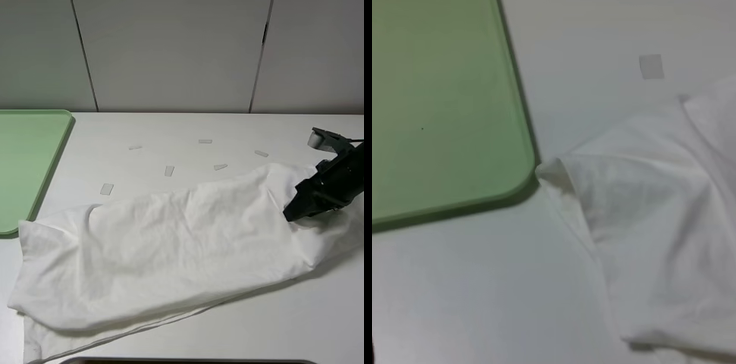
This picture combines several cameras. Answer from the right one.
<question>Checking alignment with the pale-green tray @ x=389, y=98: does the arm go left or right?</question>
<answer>The pale-green tray @ x=389, y=98 lies to the gripper's left.</answer>
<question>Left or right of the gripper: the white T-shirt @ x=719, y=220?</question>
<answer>To reach the white T-shirt @ x=719, y=220, the hand has to go right.</answer>
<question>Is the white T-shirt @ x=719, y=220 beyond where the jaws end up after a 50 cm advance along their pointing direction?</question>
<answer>No</answer>
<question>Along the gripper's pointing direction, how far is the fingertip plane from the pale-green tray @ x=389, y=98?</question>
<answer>Along where the gripper points, the separation between its tips and the pale-green tray @ x=389, y=98 is 13.7 in.</answer>
